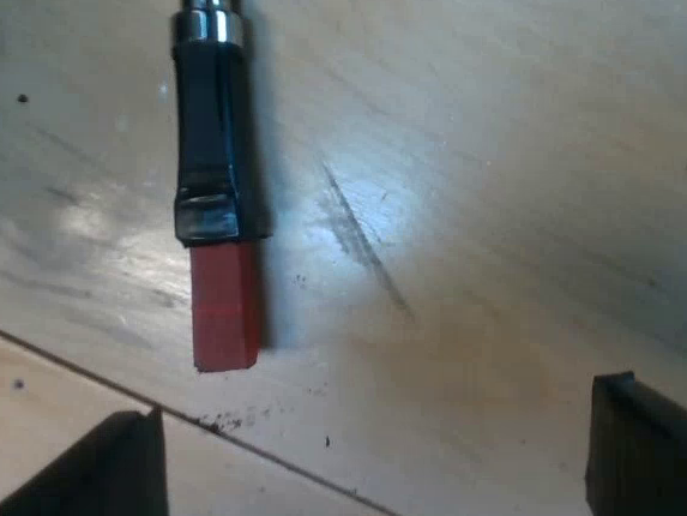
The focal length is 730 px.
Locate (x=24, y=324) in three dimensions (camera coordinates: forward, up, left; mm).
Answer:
(305, -27, 131)

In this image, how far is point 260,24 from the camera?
282mm

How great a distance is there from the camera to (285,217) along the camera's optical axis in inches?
11.26

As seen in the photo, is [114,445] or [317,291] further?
[317,291]

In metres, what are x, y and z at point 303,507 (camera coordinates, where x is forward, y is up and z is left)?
(0.293, -0.100, 0.016)

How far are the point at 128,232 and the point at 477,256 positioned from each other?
13.8cm

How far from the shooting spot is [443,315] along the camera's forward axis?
279 millimetres

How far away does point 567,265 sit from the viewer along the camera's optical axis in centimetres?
27.1

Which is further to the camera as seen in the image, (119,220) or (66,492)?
(119,220)

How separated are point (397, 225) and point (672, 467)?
0.649ft

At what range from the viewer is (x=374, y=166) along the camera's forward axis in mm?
279

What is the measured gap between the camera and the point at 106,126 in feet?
0.97

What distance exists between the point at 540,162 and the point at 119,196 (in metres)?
0.16

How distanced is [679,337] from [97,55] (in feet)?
0.81

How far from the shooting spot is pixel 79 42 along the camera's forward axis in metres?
0.29

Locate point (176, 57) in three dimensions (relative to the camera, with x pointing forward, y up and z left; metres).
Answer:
(0.267, 0.072, 0.059)

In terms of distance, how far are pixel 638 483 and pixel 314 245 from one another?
0.20 meters

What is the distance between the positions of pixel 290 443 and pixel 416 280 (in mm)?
83

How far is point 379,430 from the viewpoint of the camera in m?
0.29

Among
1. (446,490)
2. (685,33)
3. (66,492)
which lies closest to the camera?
(66,492)

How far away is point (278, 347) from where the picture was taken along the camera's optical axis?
29.0cm

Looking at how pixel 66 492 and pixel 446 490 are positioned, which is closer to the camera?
pixel 66 492

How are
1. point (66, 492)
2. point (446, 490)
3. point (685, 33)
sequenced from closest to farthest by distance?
point (66, 492), point (685, 33), point (446, 490)
